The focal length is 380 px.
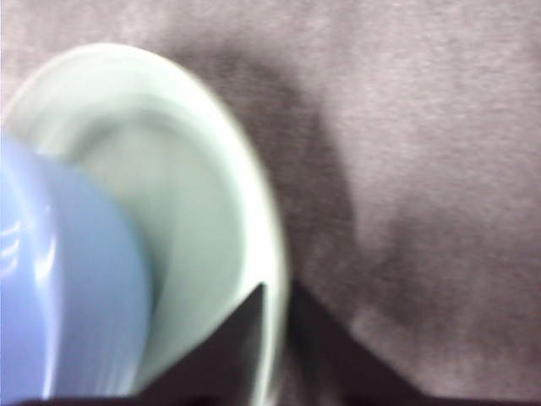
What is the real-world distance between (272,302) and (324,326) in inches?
1.15

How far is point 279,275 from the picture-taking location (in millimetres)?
129

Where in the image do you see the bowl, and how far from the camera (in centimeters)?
(51, 280), 10.6 centimeters

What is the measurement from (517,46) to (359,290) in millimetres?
86

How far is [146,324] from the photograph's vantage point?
14.7 cm

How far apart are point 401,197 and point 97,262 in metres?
0.098

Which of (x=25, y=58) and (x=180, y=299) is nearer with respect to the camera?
(x=180, y=299)

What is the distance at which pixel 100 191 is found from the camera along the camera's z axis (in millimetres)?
137

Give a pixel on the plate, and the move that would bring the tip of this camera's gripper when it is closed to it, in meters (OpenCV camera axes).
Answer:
(153,169), offset (-0.054, -0.044, 0.041)

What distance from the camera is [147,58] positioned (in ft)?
0.535

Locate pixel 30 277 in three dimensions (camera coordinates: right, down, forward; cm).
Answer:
(-6.9, 2.1, 10.7)

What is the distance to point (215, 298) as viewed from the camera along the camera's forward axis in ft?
0.472

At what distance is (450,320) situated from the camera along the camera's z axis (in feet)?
0.361

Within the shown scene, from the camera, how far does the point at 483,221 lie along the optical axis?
10.9cm

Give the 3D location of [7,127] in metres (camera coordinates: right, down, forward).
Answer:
(-0.138, -0.038, 0.194)

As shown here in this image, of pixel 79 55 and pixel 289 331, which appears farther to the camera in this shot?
pixel 79 55

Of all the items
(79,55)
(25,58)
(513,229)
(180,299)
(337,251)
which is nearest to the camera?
(513,229)

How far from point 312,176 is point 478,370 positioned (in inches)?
3.06

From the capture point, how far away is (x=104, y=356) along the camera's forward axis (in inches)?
4.70
